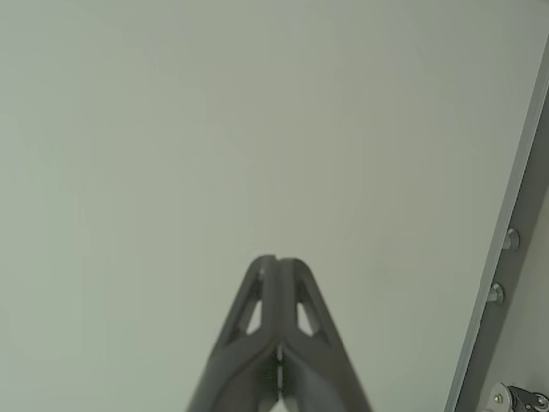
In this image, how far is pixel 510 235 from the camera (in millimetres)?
786

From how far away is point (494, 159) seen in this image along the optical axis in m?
0.684

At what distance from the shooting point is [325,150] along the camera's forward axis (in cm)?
65.3

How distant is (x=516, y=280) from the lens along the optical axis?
80.8cm

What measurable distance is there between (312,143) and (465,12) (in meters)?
0.238

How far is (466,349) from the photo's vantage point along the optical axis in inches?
32.88

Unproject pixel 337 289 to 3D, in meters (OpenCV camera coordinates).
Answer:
(0.096, 0.131, 0.750)

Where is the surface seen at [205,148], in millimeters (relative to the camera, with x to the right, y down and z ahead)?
(-89, -73, 633)

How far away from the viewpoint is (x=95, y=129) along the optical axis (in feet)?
1.983

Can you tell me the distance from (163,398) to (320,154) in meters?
0.492

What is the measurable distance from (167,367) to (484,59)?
2.118ft

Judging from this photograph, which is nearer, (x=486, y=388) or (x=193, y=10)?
(x=193, y=10)

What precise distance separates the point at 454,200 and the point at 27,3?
0.596m

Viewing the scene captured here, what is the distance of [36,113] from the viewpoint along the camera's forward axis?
23.07 inches

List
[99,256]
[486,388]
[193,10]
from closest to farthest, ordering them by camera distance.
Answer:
1. [193,10]
2. [99,256]
3. [486,388]

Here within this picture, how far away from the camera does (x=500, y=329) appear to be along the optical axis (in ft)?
2.798

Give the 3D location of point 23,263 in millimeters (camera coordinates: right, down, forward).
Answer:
(-351, 81, 666)

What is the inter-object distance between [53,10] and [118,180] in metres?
0.210

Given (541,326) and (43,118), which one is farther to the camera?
(541,326)

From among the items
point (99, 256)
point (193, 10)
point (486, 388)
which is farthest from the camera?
point (486, 388)

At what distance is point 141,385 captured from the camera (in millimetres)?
787

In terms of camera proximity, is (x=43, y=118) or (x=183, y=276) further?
(x=183, y=276)

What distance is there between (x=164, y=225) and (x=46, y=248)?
165mm
